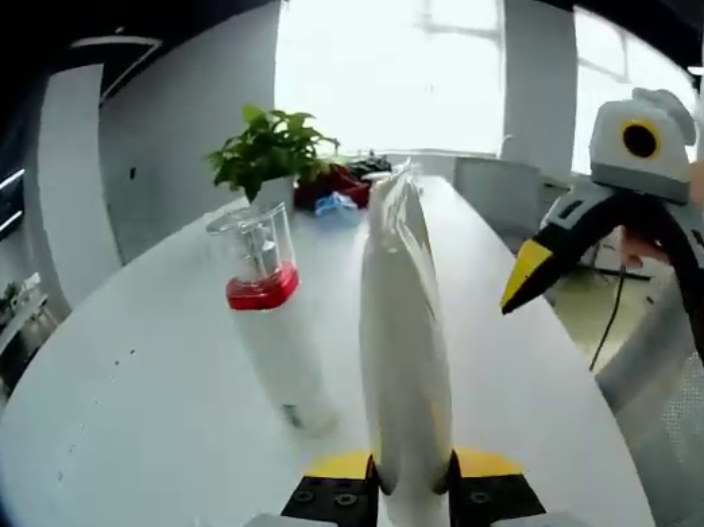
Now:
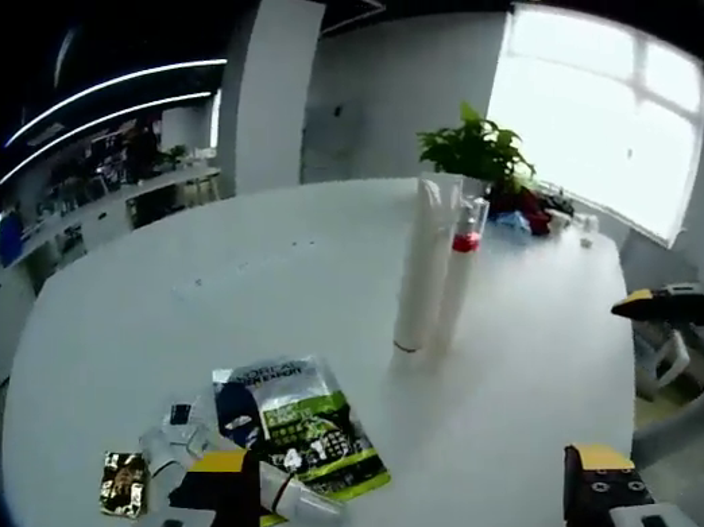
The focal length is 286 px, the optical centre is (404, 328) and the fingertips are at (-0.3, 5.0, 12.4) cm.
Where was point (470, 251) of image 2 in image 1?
[290, 294]
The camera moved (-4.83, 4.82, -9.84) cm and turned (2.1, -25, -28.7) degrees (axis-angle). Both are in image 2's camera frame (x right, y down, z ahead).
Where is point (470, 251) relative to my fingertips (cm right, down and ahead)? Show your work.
Match in image 1: (290, 294)
Lens distortion: too large to triangulate
Depth by eye ≈ 25.2 cm
Right of the camera ≈ 6.0 cm
Down from the camera ≈ -7.1 cm
Offset = (right, down, depth) − fingertips = (6.0, -7.1, 25.2) − (-0.3, 5.0, 12.4) = (6.3, -12.1, 12.8) cm
Between the fingers? no
